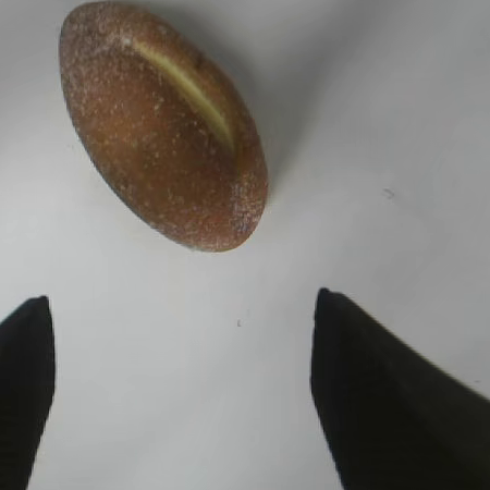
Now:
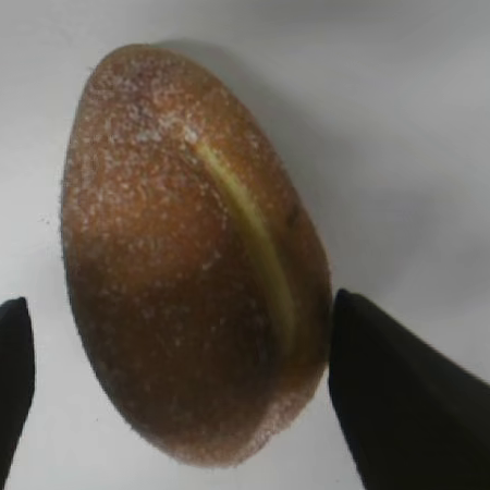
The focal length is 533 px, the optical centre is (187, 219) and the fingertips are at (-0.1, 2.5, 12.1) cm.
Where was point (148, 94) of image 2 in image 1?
[95, 28]
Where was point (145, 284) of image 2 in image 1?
[126, 128]
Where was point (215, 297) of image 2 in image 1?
[168, 123]
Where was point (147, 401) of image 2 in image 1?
[154, 197]
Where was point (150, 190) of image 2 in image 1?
[111, 76]
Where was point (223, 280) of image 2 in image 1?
[170, 112]
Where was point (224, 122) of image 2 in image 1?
[143, 26]
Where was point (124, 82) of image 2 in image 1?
[79, 26]
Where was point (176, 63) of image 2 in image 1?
[107, 5]
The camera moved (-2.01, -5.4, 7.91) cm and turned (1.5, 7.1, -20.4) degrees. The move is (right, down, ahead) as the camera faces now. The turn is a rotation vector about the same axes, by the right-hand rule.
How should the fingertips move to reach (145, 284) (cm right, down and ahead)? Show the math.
Match in image 1: (126, 128)
Lens distortion: small
With the camera's turn undone = (126, 128) rotated by (-1.5, -7.1, 20.4) degrees = (94, 113)
Shift in y = 113 - 284 = -171 px
Pixels from centre = 113 - 219 = -106 px
Depth = (focal length * move down - pixels from centre * move ahead) / shift = (533 * (-5.4) - (-106) * 7.91) / (-171) = (-2878.2 - (-838.46)) / (-171) = -2039.74 / (-171) = 11.9 cm
Right of the camera = (x - centre x) * depth / focal length = (145 - 187) * 11.9 / 533 = -0.9 cm
Down from the camera = (y - centre y) * depth / focal length = (284 - 219) * 11.9 / 533 = 1.5 cm
Offset = (right, down, depth) - fingertips = (-0.9, 1.5, 11.9) - (-0.1, 2.5, 12.1) = (-0.8, -1.0, -0.2) cm
Would the fingertips close on that exact spot? maybe
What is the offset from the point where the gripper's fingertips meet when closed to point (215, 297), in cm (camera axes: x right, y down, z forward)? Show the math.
Match in image 1: (168, 123)
Lens distortion: small
With the camera's turn undone = (168, 123) rotated by (-1.5, -7.1, 20.4) degrees = (135, 124)
Shift in y = 124 - 297 = -173 px
Pixels from centre = 124 - 219 = -95 px
Depth = (focal length * move down - pixels from centre * move ahead) / shift = (533 * (-5.4) - (-95) * 7.91) / (-173) = (-2878.2 - (-751.45)) / (-173) = -2126.75 / (-173) = 12.3 cm
Right of the camera = (x - centre x) * depth / focal length = (215 - 187) * 12.3 / 533 = 0.6 cm
Down from the camera = (y - centre y) * depth / focal length = (297 - 219) * 12.3 / 533 = 1.8 cm
Offset = (right, down, depth) - fingertips = (0.6, 1.8, 12.3) - (-0.1, 2.5, 12.1) = (0.7, -0.7, 0.2) cm
Would the fingertips close on that exact spot? yes
